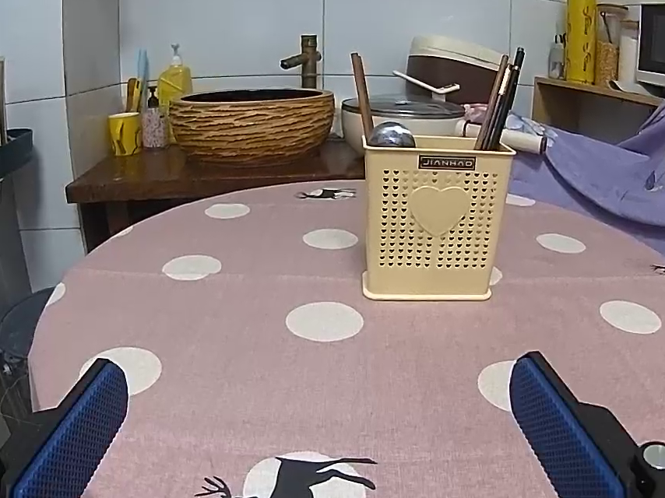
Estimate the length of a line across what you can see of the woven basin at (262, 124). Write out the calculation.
Physical size ≈ 35.5 cm
Opposite edges: (172, 129), (332, 124)
Size in the image = √((332 − 172)² + (129 − 124)²) = 160 px
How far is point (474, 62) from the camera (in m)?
1.140
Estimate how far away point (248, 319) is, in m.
0.444
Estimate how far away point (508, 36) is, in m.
1.363
